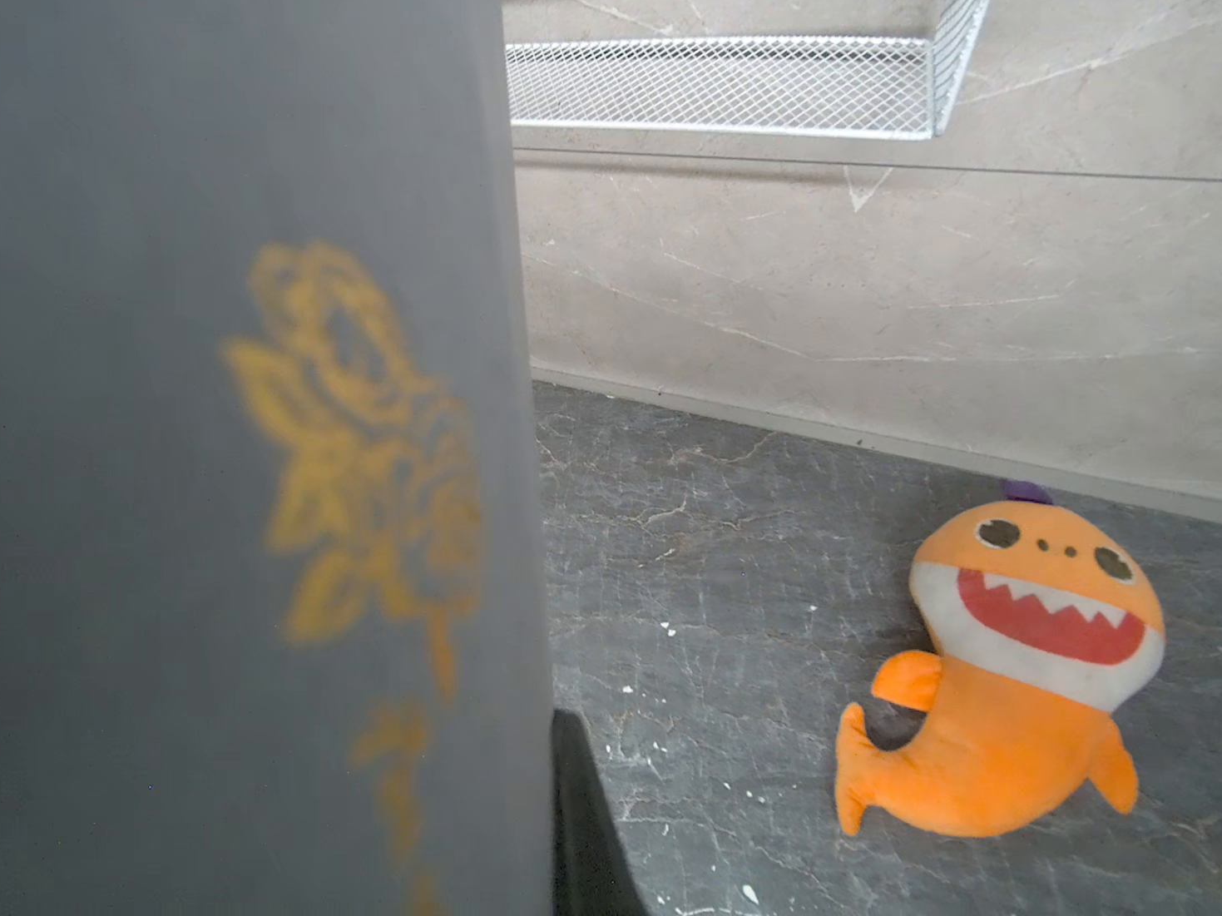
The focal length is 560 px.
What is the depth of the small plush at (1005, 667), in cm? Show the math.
Real size: about 20.4 cm
Endpoints: (975, 836), (1037, 489)
Size in pixels = sqrt((1037 - 975)^2 + (836 - 489)^2) = 352 px
Distance from the camera = focal length * real size / size in pixels = 560 * 20.4 / 352 = 32.5 cm
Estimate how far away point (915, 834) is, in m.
0.328
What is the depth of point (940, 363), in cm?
46.7
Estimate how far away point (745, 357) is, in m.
0.537
